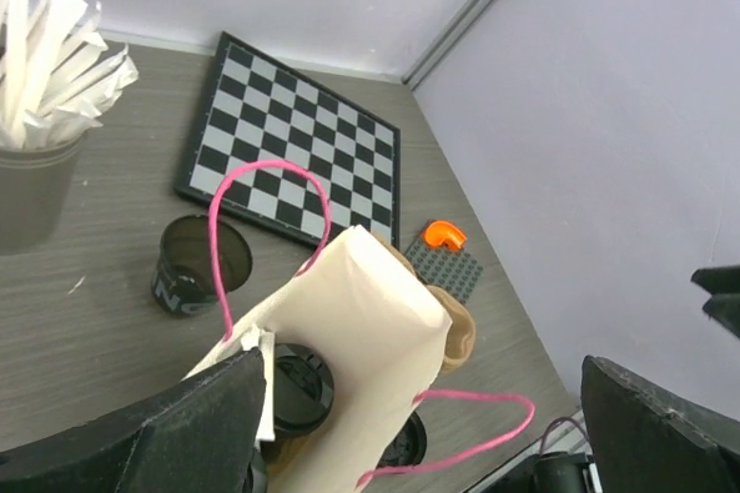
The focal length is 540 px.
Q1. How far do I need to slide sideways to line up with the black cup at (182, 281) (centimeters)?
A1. Left 22.9 cm.

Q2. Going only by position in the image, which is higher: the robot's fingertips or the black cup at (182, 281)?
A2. The black cup at (182, 281).

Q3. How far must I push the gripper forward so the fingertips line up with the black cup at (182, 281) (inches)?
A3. Approx. 10.0 in.

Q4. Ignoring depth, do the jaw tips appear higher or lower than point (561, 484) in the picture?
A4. Higher.

